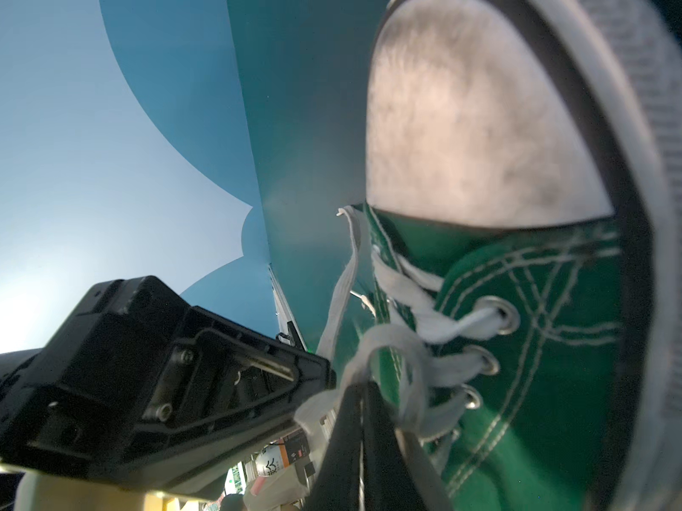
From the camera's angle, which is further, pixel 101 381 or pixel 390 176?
pixel 101 381

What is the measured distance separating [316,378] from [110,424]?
0.260 ft

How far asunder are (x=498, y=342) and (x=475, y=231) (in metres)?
0.026

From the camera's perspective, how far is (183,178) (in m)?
0.629

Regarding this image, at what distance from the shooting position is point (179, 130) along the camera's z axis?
23.06 inches

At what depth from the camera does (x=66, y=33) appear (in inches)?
19.01

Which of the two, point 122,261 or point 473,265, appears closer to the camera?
point 473,265

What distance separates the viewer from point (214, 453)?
115mm

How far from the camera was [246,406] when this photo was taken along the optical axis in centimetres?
11.5

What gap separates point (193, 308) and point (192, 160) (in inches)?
22.40

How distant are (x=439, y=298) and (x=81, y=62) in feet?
2.354

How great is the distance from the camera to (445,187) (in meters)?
0.063

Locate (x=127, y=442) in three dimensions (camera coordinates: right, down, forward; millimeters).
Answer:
(-76, 62, 112)

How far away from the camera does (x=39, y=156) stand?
0.540 m

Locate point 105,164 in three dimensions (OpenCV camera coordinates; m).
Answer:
(-0.457, -0.168, 0.577)

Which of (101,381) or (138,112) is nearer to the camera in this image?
(101,381)

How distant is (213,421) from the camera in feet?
0.372

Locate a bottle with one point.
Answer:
(274,462)
